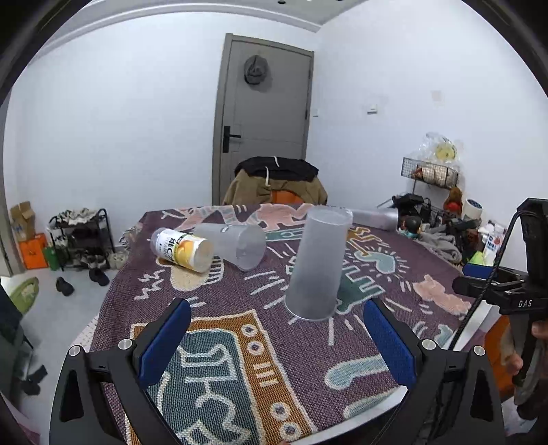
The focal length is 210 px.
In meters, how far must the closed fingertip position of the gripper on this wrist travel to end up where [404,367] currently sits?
0.089

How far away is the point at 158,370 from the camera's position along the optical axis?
0.213 ft

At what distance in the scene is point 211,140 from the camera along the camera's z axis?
1.576 metres

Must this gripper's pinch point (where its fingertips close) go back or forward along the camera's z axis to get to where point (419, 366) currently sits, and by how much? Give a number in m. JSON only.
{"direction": "back", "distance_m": 0.076}

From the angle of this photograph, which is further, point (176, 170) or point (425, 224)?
point (176, 170)

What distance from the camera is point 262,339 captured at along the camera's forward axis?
9.64 inches

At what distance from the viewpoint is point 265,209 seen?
25.52 inches

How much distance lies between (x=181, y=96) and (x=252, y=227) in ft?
5.389

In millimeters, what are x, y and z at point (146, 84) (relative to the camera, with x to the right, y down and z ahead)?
(-1063, -1252, 1128)

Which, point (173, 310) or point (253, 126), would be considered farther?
point (253, 126)

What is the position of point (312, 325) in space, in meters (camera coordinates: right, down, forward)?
(0.051, 0.122, 0.276)

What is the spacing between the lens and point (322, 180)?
172.6 centimetres

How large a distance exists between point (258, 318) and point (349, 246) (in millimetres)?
334

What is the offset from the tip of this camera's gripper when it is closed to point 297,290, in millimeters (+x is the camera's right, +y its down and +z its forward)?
(30, 38, 154)

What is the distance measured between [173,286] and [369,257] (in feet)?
1.402

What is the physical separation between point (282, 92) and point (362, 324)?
1.960 metres

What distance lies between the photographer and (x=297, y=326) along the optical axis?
0.273 metres

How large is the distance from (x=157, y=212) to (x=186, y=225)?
0.101 meters

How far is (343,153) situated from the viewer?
4.734 ft

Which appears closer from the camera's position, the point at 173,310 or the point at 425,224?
the point at 173,310

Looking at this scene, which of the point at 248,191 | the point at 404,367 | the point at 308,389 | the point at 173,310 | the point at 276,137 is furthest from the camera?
the point at 276,137

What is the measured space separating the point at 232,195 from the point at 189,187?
28.49 inches

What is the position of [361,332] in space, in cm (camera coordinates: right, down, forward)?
(12.1, 13.5, 26.0)

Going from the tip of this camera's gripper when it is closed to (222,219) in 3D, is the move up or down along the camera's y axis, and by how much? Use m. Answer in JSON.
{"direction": "up", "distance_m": 0.089}

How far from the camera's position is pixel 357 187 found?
135.3cm

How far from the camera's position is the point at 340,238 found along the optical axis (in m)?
0.250

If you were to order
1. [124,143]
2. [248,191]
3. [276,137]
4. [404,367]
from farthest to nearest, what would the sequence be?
[276,137] → [124,143] → [248,191] → [404,367]
